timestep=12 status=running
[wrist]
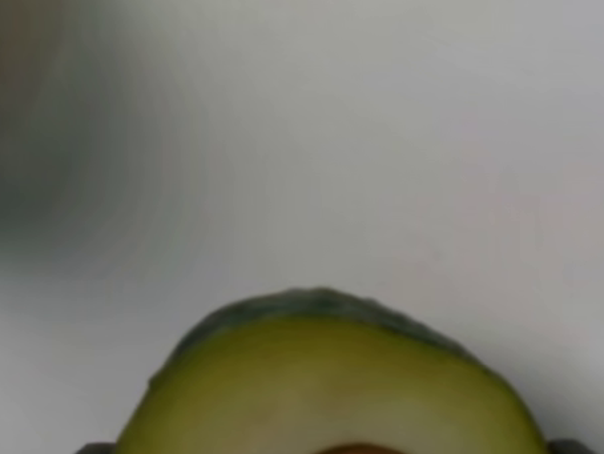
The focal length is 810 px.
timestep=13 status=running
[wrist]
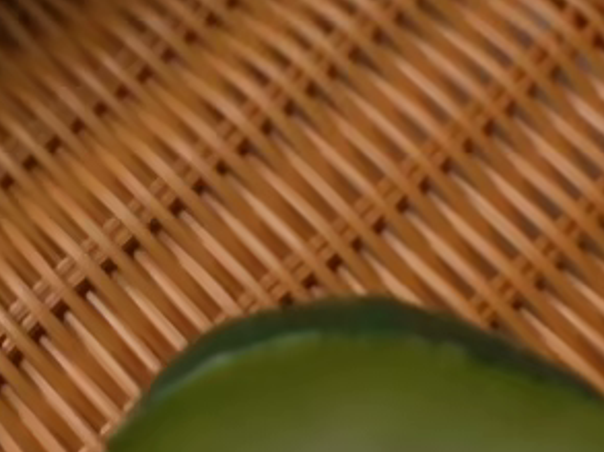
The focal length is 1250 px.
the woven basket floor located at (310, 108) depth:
9 inches
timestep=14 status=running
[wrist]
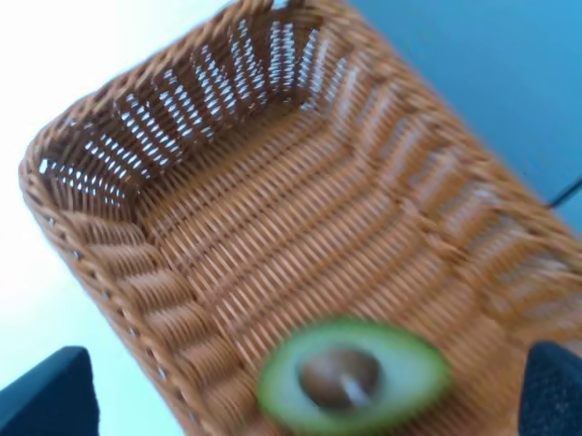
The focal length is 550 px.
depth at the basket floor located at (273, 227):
13 inches
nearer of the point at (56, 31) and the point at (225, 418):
the point at (225, 418)
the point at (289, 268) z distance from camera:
13 inches
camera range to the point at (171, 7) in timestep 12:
5 inches
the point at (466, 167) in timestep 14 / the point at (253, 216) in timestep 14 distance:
5 inches
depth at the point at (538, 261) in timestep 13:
9 inches
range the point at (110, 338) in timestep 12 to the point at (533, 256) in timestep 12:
3 inches
